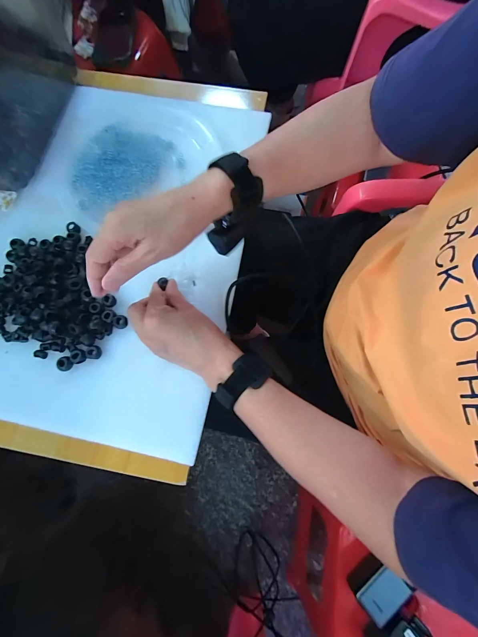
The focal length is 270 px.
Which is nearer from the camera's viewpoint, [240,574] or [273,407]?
[273,407]

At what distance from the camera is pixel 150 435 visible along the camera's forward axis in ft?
1.10

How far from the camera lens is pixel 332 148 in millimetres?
286

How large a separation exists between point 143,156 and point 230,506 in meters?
0.94

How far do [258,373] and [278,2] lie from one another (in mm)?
872

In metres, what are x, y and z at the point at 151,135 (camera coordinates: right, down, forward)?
(-0.141, -0.297, 0.443)

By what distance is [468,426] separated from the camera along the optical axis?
19.8 cm

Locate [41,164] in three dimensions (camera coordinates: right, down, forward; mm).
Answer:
(-310, -243, 430)

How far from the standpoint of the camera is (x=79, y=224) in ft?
1.31

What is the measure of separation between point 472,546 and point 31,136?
67.5 centimetres

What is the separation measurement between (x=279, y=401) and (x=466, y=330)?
169 millimetres

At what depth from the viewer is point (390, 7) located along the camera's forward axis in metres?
0.53

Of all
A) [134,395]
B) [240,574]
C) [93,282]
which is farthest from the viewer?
[240,574]

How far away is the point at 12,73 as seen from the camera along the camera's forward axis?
16.42 inches

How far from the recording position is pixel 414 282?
263 millimetres

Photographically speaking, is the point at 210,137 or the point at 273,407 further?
the point at 210,137

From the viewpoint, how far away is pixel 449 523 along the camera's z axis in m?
0.20

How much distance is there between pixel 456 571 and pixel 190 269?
381mm

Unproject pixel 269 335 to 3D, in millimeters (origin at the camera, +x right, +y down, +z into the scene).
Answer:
(48, 26, 435)

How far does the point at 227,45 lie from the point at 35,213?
3.232 ft

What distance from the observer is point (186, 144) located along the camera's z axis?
1.431 feet

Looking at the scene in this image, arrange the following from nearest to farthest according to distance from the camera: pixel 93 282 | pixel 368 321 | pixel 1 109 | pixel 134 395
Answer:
1. pixel 93 282
2. pixel 368 321
3. pixel 134 395
4. pixel 1 109

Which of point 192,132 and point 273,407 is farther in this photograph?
point 192,132
